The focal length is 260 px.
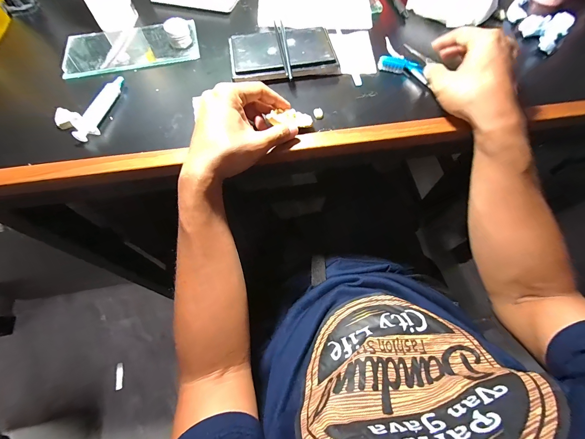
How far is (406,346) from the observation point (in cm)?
29.1

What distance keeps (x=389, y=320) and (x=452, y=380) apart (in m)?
0.082

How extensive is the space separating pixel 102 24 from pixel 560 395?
2.362ft

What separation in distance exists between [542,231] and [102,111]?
558 millimetres

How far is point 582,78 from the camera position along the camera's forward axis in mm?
570

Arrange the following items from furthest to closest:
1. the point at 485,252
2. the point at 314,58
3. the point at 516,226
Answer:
1. the point at 314,58
2. the point at 485,252
3. the point at 516,226

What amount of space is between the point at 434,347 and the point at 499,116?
0.864ft

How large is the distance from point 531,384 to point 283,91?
412 millimetres

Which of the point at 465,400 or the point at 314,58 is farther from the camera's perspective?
the point at 314,58

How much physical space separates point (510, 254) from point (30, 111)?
89.8 centimetres

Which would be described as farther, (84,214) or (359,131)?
(84,214)

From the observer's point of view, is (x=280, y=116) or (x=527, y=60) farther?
(x=527, y=60)

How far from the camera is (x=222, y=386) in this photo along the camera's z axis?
0.909 ft

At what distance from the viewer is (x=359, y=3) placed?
18.08 inches

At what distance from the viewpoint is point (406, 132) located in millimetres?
335

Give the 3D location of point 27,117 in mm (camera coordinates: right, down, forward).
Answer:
(-566, -218, 564)

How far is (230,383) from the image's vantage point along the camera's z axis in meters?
0.283

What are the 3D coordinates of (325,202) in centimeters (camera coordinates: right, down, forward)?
(7.5, -3.8, 60.0)

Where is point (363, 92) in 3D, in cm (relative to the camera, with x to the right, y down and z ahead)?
(9.9, -17.7, 37.0)

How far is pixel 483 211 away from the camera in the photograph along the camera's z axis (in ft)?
1.075

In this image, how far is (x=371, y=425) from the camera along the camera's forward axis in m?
0.207

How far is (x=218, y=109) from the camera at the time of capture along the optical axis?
270mm

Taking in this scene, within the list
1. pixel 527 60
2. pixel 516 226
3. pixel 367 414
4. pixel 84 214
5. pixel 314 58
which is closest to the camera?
pixel 367 414
